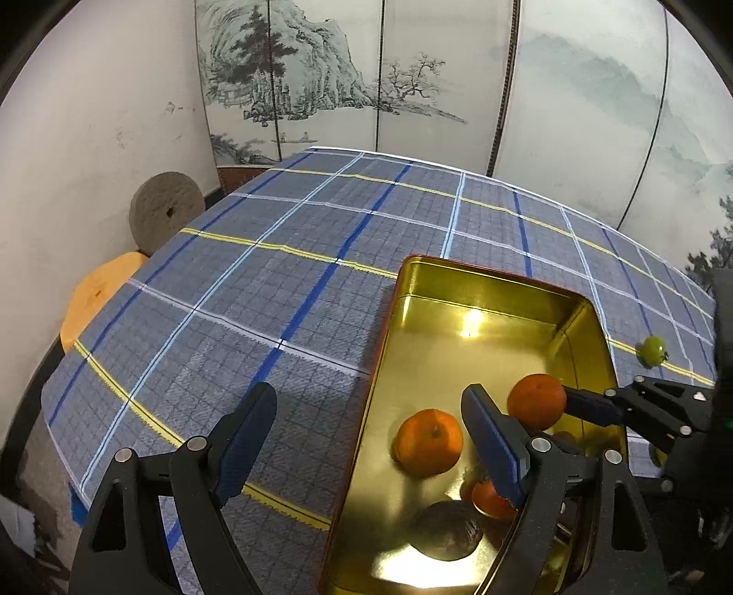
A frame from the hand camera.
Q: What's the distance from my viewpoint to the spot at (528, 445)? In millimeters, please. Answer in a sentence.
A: In camera coordinates, the spot at (528, 445) has a depth of 70 millimeters.
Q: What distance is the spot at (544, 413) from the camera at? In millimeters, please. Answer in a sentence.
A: The distance between the lens and the spot at (544, 413) is 134 millimeters.
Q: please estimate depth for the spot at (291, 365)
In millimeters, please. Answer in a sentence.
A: From where the picture was taken, the spot at (291, 365) is about 205 millimeters away.
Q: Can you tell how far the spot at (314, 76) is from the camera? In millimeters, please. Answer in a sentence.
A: The camera's distance to the spot at (314, 76) comes out to 840 millimeters.
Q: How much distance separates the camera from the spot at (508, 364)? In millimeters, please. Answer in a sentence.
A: The image puts the spot at (508, 364) at a depth of 207 millimeters.
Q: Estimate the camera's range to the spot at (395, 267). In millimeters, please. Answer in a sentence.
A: The spot at (395, 267) appears at a camera distance of 281 millimeters.
